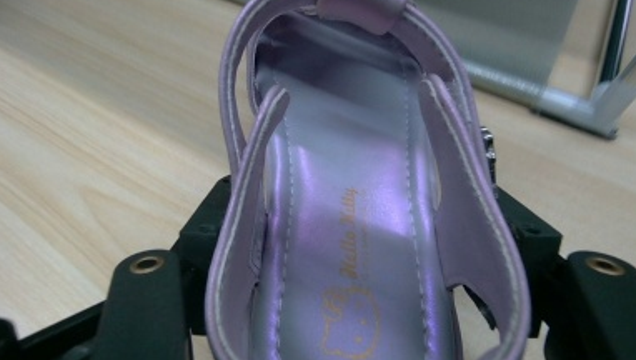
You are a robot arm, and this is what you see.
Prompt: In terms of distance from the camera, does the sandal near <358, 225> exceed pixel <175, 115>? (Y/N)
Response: N

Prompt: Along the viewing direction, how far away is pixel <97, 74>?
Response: 19.8 cm

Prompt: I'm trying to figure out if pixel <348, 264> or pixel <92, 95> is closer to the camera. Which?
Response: Pixel <348, 264>

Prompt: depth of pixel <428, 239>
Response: 9.4 cm

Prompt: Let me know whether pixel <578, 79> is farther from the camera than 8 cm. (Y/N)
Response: Y

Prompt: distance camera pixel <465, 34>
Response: 21.5 cm

